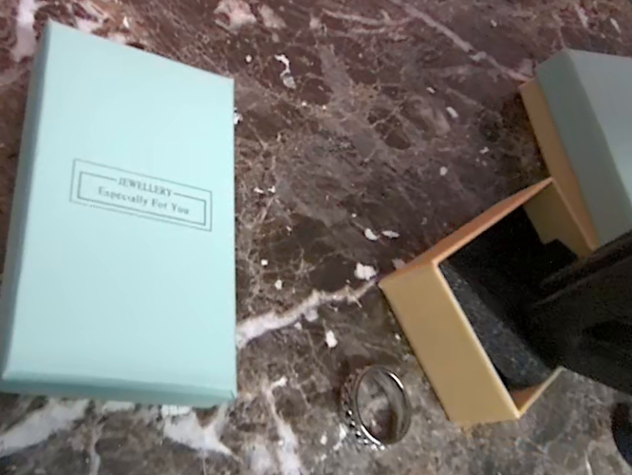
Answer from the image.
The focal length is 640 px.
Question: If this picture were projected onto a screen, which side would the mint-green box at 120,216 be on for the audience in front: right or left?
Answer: left

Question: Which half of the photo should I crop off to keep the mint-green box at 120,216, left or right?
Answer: right

